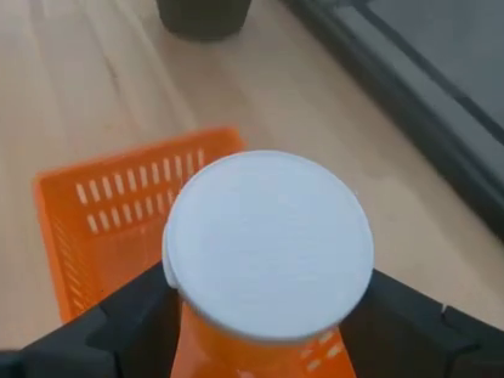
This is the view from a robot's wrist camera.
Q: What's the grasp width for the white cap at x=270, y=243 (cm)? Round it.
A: about 5 cm
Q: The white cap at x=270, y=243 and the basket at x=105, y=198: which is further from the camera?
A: the basket
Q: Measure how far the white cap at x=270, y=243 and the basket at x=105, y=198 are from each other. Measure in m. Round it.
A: about 0.16 m
